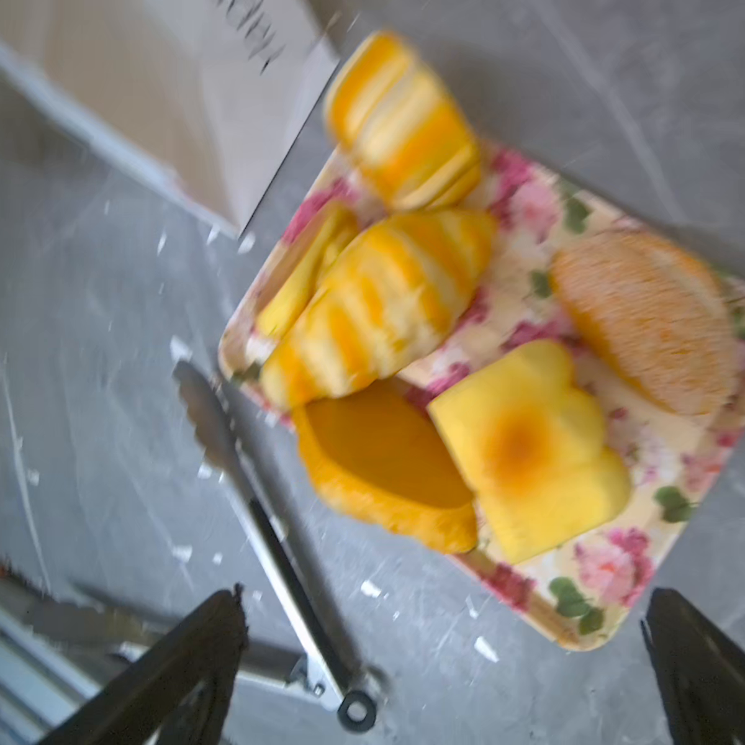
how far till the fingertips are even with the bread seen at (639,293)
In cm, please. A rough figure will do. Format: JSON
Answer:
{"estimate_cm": 14}
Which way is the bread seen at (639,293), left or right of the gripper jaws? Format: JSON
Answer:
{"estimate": "right"}
